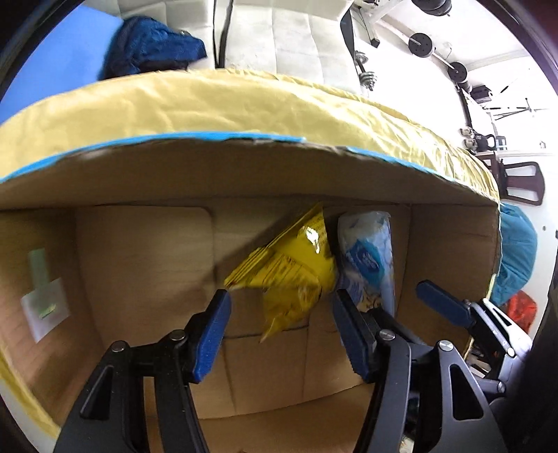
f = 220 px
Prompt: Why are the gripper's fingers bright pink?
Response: They aren't pink; they're black.

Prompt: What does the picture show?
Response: A black gripper reaches into a brown box holding a yellow packet, a pale blue-and-white packet and a small item with a green part.

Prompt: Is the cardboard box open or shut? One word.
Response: Open

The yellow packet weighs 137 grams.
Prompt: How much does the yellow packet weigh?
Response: 137 grams

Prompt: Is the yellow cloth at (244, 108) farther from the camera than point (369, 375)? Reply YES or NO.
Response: YES.

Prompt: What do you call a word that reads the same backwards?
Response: A palindrome

